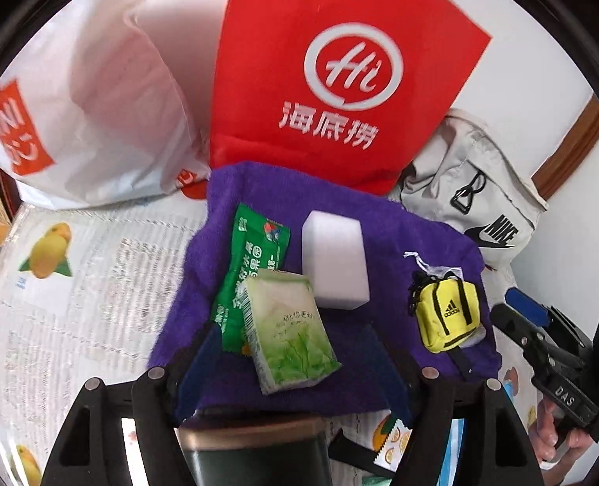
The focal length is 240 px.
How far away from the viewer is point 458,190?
260mm

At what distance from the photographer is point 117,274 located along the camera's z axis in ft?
0.529

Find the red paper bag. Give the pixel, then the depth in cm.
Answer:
[336, 89], 17.8 cm

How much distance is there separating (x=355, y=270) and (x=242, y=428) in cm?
14.5

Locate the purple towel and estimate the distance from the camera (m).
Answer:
(395, 233), 0.254 m

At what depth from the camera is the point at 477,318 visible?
0.727 feet

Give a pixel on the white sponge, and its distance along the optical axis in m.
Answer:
[336,260], 0.193 m

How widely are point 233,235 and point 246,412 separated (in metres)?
0.130

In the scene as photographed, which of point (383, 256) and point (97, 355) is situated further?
point (383, 256)

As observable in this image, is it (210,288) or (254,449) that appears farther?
(210,288)

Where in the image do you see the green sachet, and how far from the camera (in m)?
(254, 256), 0.187 m

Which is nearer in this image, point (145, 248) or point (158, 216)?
point (145, 248)

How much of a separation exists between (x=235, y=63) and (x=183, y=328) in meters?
0.206

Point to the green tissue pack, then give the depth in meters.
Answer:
(289, 334), 0.137 meters

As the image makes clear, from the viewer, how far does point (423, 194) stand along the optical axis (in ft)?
0.968

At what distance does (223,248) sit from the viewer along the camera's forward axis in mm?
172

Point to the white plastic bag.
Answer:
[86, 108]

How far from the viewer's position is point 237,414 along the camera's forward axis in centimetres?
10.8

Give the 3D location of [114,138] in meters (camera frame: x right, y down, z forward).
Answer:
(-0.136, -0.083, 0.127)

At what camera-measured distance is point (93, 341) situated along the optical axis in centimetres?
12.5

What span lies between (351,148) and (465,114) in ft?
0.551

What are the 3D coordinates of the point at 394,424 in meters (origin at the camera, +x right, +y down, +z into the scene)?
(0.090, 0.163, 0.160)

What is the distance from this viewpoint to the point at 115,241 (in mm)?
175
